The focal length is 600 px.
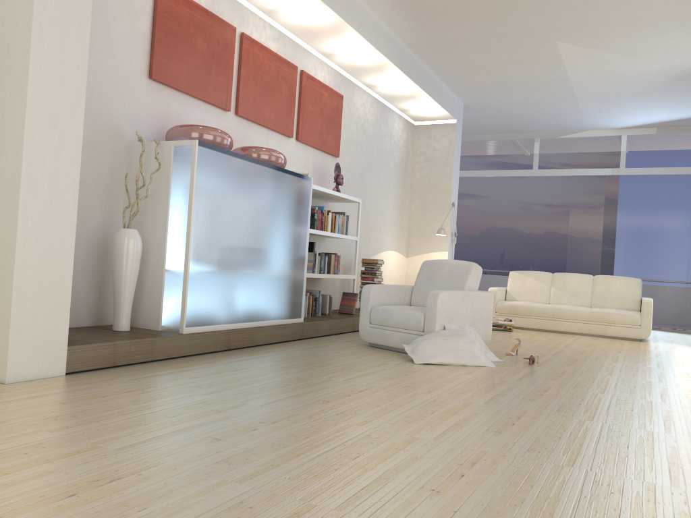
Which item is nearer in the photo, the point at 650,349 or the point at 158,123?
the point at 158,123

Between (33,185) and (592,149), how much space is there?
1157 cm

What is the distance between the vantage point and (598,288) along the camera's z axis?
8667 mm

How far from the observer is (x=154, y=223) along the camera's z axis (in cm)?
443

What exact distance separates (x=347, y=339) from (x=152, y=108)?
280 cm

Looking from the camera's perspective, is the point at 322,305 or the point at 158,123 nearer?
the point at 158,123

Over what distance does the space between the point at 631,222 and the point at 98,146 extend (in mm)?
9527

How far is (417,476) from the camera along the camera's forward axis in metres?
2.08

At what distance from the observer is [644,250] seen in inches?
422

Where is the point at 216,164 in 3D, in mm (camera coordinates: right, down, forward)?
(-966, -713, 4499)

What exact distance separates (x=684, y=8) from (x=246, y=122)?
15.1 feet

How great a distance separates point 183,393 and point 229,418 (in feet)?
1.78

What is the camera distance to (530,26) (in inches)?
267

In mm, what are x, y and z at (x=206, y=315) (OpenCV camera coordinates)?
(-1039, 422, 4483)

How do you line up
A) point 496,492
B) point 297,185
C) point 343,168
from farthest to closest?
point 343,168
point 297,185
point 496,492

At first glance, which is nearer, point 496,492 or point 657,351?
point 496,492

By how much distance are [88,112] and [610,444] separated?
388cm

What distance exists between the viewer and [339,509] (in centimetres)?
175

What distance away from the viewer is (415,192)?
9965mm

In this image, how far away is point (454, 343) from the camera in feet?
15.8

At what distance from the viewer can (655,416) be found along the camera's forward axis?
10.9 ft

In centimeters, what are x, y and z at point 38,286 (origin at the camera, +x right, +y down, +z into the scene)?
(-164, 15, 320)

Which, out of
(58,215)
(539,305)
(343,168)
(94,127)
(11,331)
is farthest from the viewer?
(539,305)
